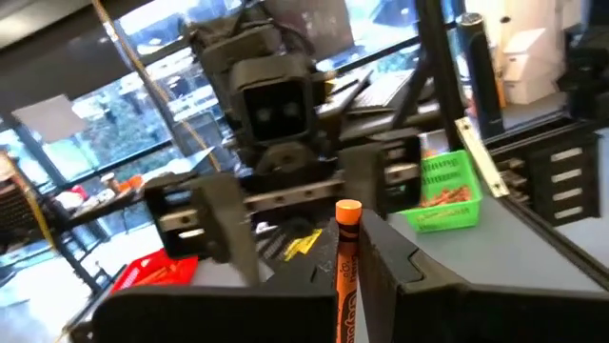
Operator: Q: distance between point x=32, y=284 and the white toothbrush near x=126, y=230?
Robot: I don't see the white toothbrush anywhere in the frame.
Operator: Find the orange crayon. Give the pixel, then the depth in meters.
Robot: x=346, y=262, 0.09 m
